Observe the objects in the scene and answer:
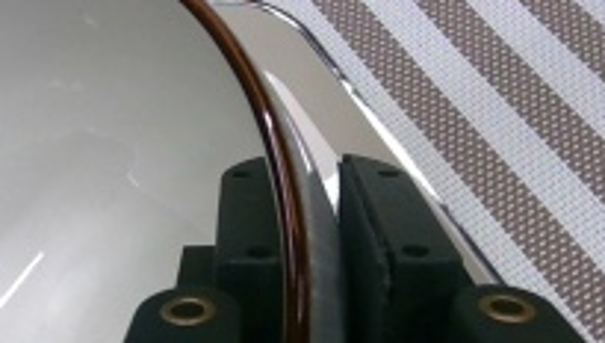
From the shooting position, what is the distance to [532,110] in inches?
6.66

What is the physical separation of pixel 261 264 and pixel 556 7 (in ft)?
0.455

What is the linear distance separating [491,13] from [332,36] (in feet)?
0.145

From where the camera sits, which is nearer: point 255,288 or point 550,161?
point 255,288

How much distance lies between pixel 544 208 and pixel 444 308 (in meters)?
0.087

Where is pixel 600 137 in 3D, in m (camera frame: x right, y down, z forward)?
(0.074, -0.008, 0.164)

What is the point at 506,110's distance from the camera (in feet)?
0.558

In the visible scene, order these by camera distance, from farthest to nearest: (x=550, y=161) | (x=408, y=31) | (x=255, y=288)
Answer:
1. (x=408, y=31)
2. (x=550, y=161)
3. (x=255, y=288)

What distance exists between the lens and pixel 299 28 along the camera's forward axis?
18.1 centimetres

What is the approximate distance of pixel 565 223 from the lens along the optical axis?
15.5cm

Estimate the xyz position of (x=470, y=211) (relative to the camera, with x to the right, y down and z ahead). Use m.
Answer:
(0.041, 0.010, 0.158)

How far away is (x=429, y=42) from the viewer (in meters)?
0.182

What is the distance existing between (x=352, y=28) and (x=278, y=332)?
125 millimetres

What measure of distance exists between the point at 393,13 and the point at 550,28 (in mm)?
42

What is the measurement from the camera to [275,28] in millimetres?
175

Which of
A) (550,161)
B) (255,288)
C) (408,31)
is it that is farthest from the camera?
(408,31)

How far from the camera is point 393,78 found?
0.178m

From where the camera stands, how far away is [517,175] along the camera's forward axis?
6.36 inches

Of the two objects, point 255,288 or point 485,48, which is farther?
point 485,48

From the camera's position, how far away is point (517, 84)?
6.82 inches

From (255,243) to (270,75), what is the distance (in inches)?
3.66

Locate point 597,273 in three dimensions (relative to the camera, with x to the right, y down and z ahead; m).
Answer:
(0.068, 0.024, 0.148)
